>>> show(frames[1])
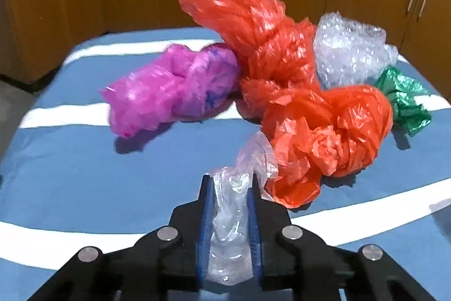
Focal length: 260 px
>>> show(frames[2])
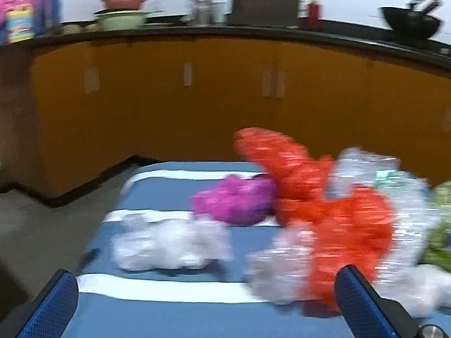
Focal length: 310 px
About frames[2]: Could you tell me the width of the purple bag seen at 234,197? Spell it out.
seven centimetres

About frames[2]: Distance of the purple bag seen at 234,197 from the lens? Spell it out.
thirty-nine centimetres

